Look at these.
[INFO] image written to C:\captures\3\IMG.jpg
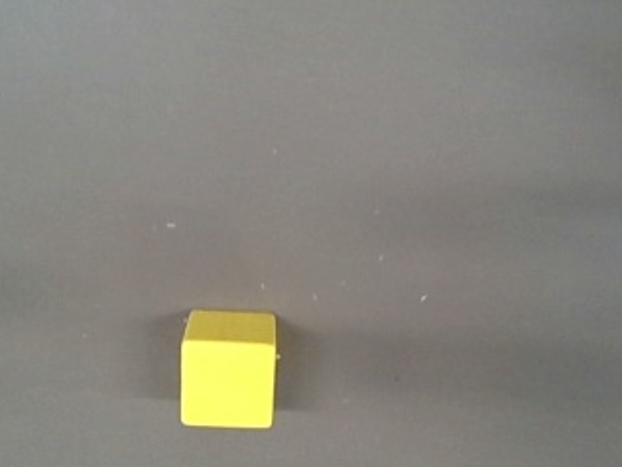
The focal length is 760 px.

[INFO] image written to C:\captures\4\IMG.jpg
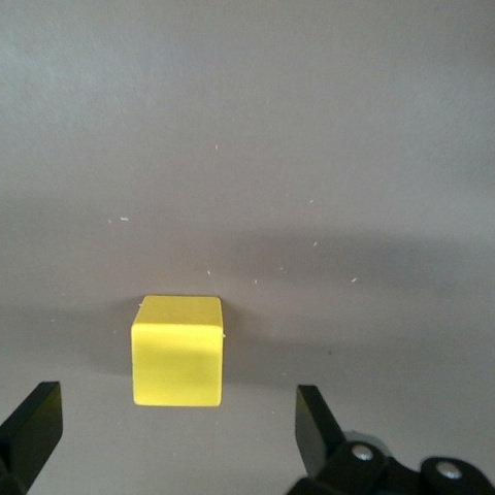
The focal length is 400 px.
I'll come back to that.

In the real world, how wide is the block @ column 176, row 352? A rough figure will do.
5 cm or so.
